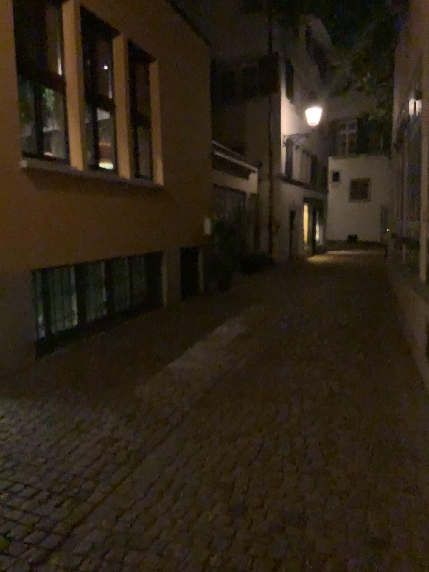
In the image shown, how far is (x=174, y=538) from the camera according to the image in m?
2.33

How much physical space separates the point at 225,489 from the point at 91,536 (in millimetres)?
756

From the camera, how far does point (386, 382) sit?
4.30m

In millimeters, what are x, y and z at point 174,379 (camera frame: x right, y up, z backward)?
(-374, -954, -4586)

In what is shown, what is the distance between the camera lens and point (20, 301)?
4891mm

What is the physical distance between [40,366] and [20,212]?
5.18 feet

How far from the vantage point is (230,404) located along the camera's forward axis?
13.0 ft

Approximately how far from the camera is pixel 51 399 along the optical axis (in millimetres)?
4062

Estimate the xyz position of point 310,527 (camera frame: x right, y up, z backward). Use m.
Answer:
(0.47, -1.21, -2.36)

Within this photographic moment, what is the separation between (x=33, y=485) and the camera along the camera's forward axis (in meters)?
2.82

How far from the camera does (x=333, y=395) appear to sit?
13.3 ft

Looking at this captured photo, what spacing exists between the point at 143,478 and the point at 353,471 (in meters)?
1.24

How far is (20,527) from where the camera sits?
96.1 inches

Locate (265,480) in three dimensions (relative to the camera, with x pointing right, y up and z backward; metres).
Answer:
(0.30, -1.16, -2.79)

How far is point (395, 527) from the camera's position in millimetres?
2322

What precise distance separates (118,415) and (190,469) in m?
1.01
